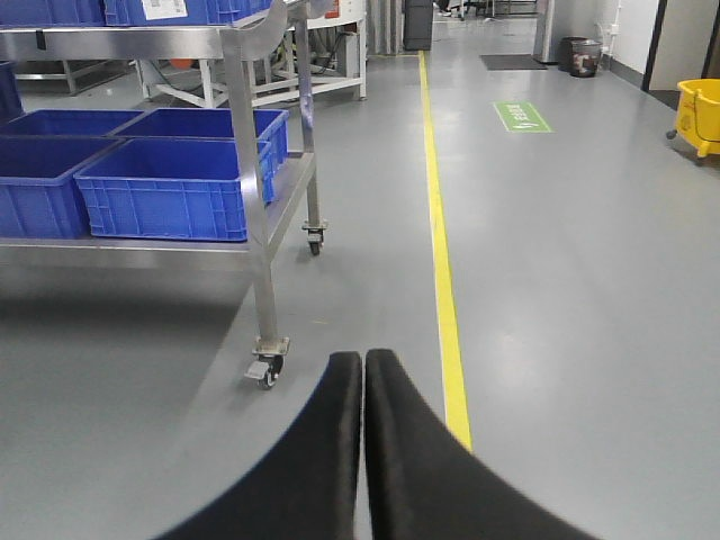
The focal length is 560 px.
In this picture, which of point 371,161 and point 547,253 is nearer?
point 547,253

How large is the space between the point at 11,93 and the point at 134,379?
1.120 meters

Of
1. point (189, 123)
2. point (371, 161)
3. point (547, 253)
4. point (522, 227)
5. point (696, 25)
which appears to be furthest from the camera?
point (696, 25)

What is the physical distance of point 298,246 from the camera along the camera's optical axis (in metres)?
2.177

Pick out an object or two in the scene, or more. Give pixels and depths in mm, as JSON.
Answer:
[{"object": "yellow mop bucket", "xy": [700, 113], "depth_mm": 2804}]

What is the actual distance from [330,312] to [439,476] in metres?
1.707

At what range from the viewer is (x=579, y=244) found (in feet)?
6.980

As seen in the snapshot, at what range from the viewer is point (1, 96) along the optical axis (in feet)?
6.069

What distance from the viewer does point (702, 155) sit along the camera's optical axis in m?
2.846

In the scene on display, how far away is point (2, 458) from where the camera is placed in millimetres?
1276

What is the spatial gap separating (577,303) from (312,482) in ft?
6.068

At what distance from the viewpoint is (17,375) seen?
153.7 centimetres

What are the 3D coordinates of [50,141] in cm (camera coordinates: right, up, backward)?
(-90.2, 32.4, -163.5)

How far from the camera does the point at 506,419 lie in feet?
4.406

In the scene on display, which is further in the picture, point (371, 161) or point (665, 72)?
point (665, 72)

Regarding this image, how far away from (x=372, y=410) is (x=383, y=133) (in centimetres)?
351.6

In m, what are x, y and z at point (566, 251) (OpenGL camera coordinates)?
(0.768, 0.003, -2.085)

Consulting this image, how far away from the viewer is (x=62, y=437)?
1333 millimetres
